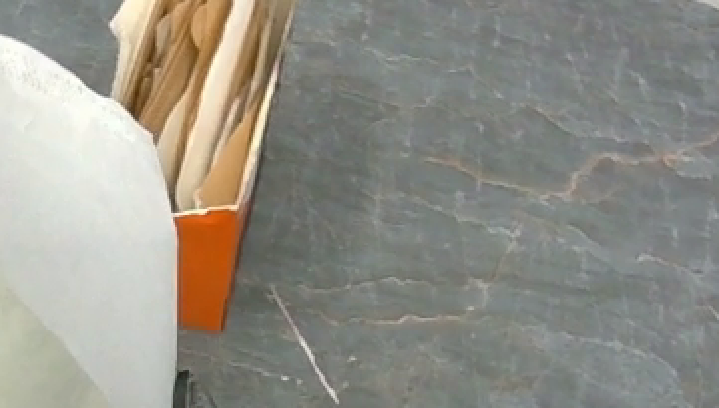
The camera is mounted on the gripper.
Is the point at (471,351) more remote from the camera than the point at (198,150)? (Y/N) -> Y
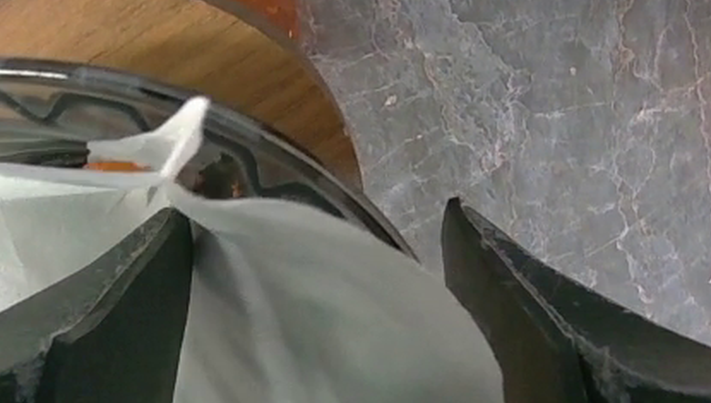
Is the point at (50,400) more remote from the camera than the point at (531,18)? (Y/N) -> N
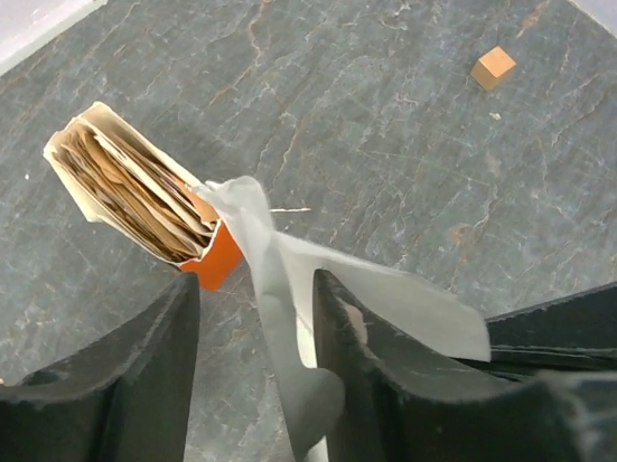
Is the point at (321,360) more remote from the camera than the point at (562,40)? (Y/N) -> N
